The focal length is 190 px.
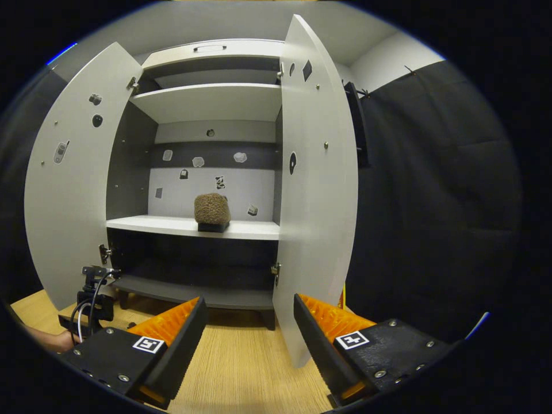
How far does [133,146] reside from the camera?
0.45 metres

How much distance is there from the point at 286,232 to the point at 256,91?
47.2 centimetres

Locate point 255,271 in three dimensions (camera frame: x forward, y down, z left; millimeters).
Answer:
(600, 252, 67)

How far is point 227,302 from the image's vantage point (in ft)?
1.23

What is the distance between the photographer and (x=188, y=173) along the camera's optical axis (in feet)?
2.12

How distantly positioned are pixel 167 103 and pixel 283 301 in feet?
2.41

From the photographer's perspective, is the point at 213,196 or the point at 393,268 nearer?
the point at 213,196

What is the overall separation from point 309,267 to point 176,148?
694mm

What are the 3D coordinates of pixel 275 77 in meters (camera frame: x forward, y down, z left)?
(0.554, -0.579, -0.025)

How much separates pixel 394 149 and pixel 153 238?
4.323 feet

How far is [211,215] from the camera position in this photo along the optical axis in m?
0.35

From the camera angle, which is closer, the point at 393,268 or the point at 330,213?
the point at 330,213

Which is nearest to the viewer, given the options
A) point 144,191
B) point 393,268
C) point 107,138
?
point 107,138

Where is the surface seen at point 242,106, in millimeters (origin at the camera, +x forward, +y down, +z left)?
(549, -404, 100)

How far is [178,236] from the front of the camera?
1.984ft

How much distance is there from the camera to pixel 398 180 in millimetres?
840

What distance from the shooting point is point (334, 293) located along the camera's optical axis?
161 mm

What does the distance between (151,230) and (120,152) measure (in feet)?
1.00

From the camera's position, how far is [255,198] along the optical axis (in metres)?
0.70

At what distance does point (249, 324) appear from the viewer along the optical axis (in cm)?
42.6

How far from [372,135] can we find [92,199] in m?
1.39

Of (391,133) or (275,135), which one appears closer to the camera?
(275,135)

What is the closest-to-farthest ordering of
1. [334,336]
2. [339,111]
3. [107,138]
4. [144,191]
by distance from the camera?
[334,336] < [339,111] < [107,138] < [144,191]
